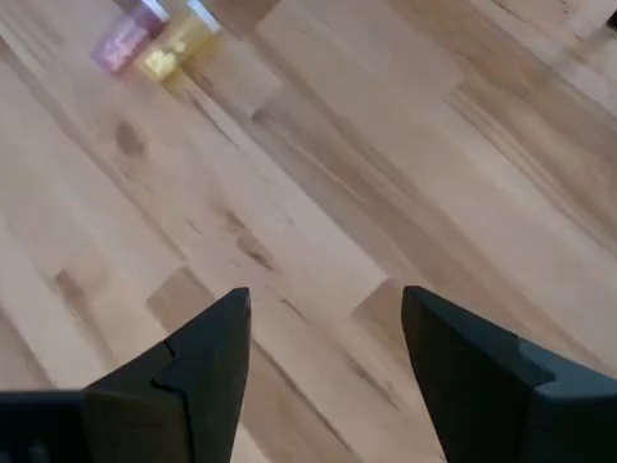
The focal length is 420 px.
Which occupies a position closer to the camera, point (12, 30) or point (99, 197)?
point (99, 197)

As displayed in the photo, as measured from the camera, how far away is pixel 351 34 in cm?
28.7

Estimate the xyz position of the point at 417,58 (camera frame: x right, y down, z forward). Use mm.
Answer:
(71, -114, 277)

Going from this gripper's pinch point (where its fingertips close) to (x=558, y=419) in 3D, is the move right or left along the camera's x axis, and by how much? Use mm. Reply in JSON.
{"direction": "right", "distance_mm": 25}

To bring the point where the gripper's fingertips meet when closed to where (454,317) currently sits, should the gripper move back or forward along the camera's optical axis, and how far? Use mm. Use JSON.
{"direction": "back", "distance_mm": 23}

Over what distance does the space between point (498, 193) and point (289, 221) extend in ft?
0.426

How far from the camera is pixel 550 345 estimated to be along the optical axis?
0.791 ft

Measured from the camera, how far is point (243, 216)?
28.0cm

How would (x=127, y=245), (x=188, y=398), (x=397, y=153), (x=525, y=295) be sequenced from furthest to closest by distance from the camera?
(x=127, y=245) > (x=397, y=153) > (x=525, y=295) > (x=188, y=398)

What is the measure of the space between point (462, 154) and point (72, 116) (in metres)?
0.286

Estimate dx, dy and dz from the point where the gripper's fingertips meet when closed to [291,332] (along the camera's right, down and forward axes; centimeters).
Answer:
(-1.8, 4.6, 15.5)

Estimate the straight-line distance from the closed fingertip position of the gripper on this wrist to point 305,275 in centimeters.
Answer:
15.9

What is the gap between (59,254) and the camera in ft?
0.980

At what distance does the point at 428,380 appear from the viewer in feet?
0.299

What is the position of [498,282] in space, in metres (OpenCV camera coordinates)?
(0.112, 0.030, 0.250)

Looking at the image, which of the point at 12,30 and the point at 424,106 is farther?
the point at 12,30

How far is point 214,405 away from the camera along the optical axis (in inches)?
2.81

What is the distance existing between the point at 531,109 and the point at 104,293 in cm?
30.7

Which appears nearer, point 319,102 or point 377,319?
point 377,319

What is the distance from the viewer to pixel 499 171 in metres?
0.259

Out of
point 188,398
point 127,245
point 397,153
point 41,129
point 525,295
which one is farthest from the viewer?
point 41,129

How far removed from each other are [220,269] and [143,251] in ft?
0.194

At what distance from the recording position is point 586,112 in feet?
0.839

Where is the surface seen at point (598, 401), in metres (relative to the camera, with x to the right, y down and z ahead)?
(0.033, 0.019, 0.048)

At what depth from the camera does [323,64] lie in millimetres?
287

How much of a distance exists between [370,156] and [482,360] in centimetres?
21.4

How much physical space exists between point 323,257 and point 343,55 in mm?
139
